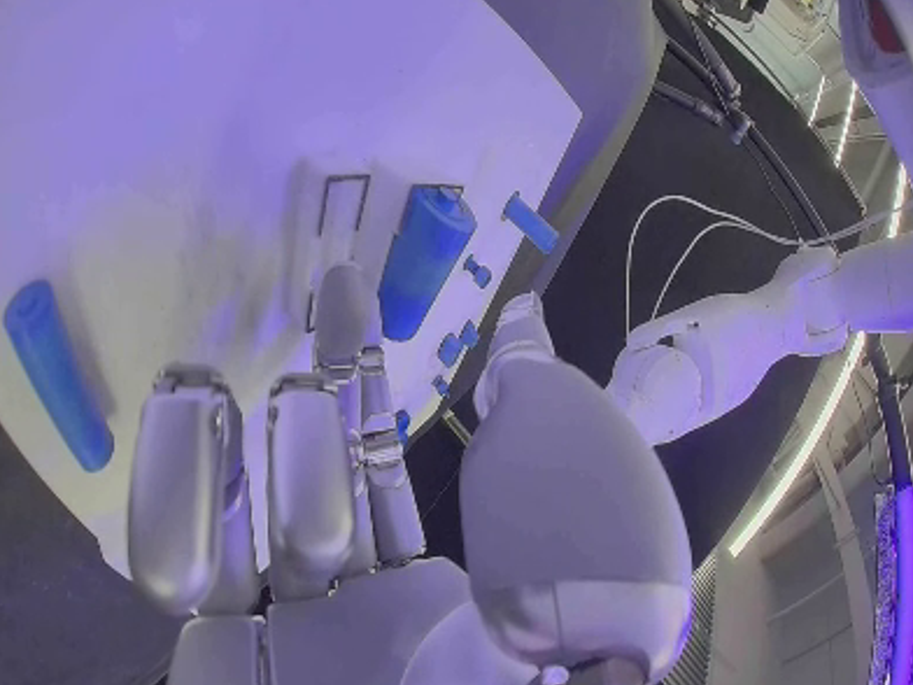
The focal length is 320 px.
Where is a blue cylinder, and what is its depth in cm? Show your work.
Location: (420, 257)
Edges: (389, 250), (450, 272)
Size in the image = sqrt((450 - 389)^2 + (272 - 250)^2) = 65 px
True size ≈ 3.0 cm
Depth = focal length * true size / size in the image = 320 * 3.0 / 65 = 14.8 cm
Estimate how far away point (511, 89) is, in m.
0.151
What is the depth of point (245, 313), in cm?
10.7
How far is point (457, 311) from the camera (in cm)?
29.1
